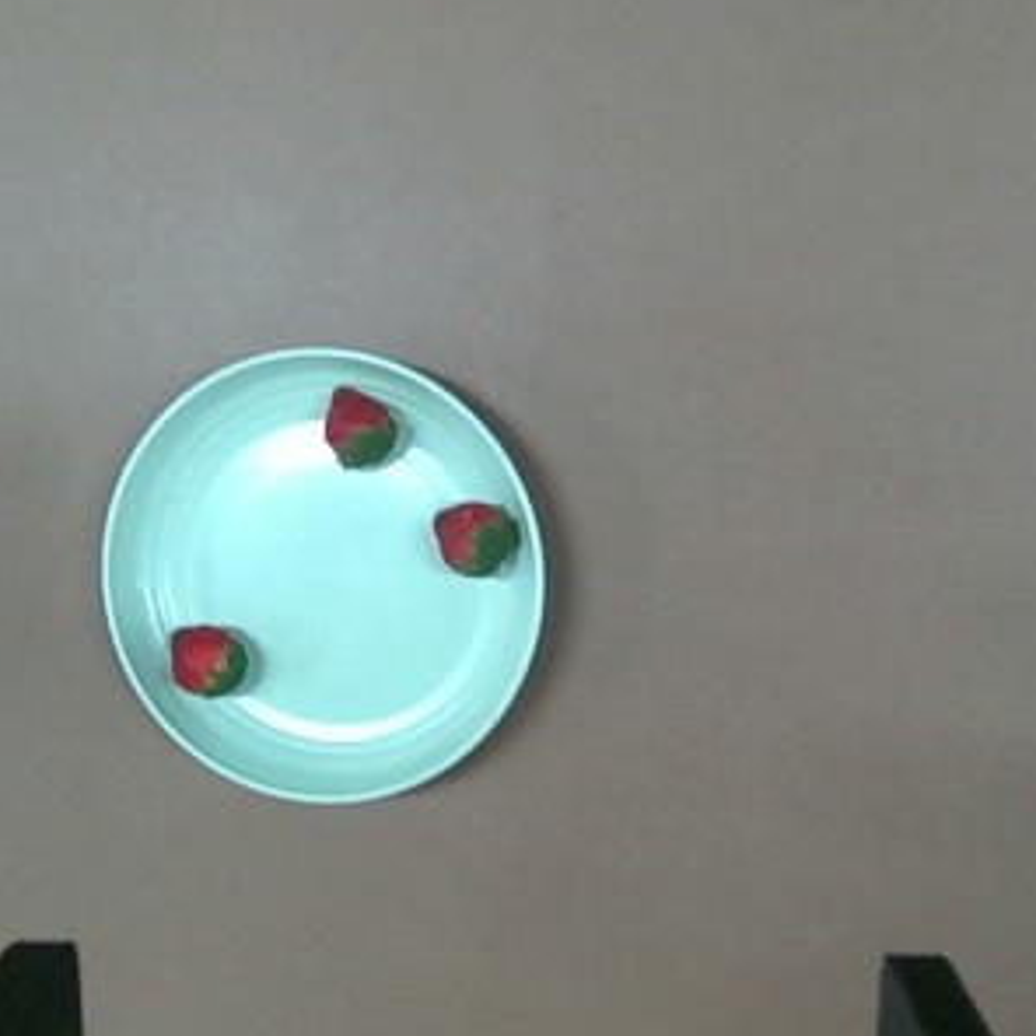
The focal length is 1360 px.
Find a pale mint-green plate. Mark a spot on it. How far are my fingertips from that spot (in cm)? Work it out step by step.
Where the fingertips would meet: pixel (482, 1032), depth ≈ 16.4 cm
Pale mint-green plate: pixel (390, 659), depth ≈ 60.9 cm
Forward = object depth - fingertip depth = 60.9 - 16.4 = 44.5 cm
Right of the fingertips ≈ -6.9 cm
Down from the fingertips ≈ 0.1 cm
Total distance = sqrt(forward^2 + right^2 + down^2) = sqrt(44.5^2 + (-6.9)^2 + 0.1^2) = 45.0 cm
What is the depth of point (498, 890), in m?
0.614
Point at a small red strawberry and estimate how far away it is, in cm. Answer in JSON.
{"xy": [474, 537], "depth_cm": 56.9}
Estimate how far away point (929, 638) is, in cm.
58.1
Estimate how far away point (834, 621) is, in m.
0.586
